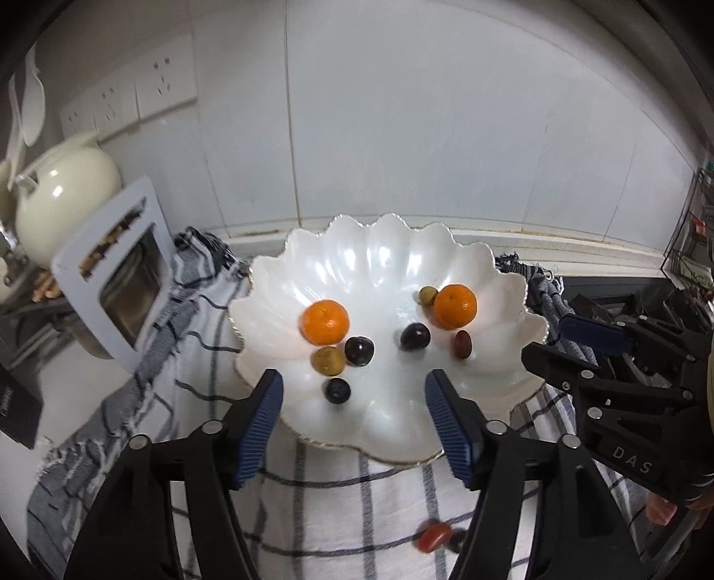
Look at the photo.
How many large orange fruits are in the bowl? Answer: Two
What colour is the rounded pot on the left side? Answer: Cream
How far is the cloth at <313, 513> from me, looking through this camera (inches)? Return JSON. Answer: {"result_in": 6.3}
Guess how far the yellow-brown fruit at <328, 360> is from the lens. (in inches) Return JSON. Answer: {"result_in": 9.2}
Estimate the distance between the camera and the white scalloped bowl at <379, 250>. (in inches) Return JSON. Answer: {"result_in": 13.1}
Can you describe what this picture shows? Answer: A scalloped bowl holding various small fruits sits on a striped cloth on a kitchen counter, with black gripper fingers in front of it.
